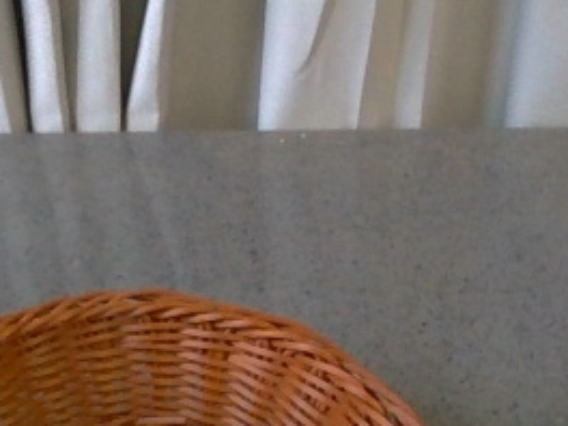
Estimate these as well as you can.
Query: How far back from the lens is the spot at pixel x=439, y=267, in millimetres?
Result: 520mm
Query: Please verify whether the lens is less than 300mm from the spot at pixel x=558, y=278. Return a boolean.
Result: false
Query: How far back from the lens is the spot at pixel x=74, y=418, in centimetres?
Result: 37.9cm
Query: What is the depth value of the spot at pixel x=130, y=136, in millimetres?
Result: 653mm
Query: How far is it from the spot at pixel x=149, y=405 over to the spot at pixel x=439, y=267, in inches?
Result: 8.3in
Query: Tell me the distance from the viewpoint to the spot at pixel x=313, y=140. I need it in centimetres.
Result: 65.2cm
